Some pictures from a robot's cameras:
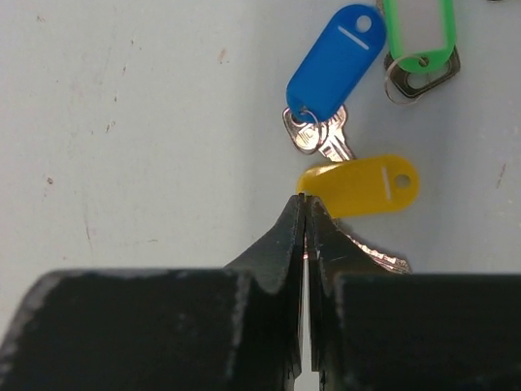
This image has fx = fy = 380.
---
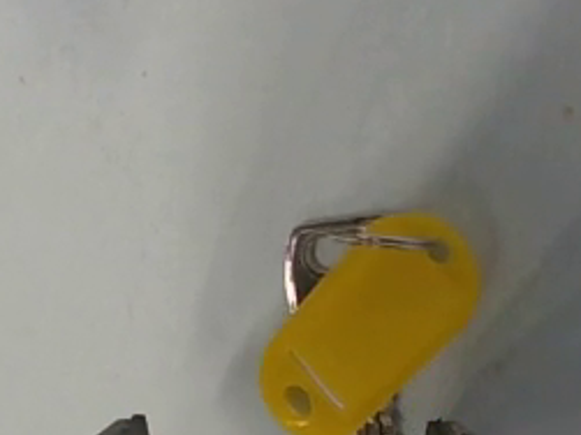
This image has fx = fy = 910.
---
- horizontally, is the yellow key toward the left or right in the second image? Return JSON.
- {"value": "right"}
